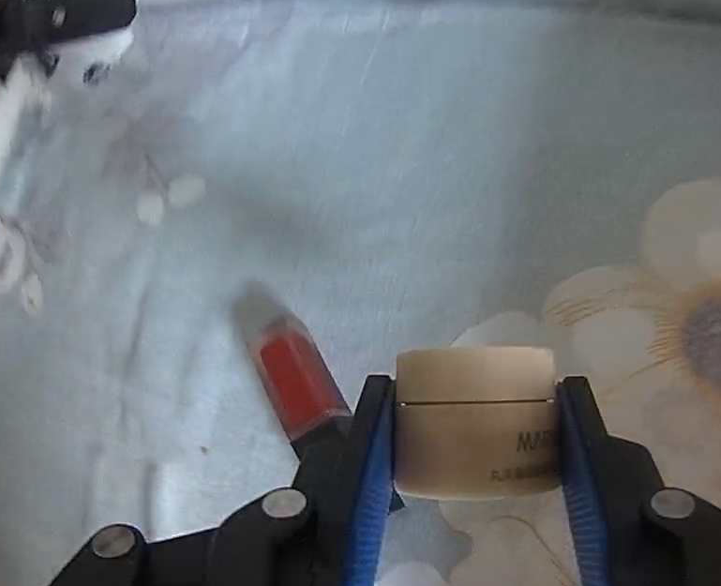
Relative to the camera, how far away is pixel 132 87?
1.031 ft

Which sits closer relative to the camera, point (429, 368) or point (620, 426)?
point (429, 368)

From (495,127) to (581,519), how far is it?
0.556ft

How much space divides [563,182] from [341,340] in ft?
0.343

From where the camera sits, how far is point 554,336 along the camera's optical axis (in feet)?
0.632

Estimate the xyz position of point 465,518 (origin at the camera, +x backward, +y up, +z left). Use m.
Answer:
(-0.192, -0.081, -0.034)

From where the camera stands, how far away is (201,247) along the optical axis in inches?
10.45

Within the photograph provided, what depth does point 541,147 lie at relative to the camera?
0.209 metres

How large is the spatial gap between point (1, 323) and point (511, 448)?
1.132 feet

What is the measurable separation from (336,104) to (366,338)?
107 mm

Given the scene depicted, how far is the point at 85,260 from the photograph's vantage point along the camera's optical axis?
0.983ft

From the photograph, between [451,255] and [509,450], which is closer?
[509,450]

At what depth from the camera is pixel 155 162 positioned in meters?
0.293

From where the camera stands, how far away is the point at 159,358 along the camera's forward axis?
0.262m

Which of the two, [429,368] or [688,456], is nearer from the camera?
[429,368]

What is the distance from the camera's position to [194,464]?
24.2 centimetres

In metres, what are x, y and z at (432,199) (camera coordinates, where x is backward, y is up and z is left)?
(-0.222, 0.037, -0.028)

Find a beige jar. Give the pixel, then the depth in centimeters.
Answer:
[477,418], 10.6 centimeters
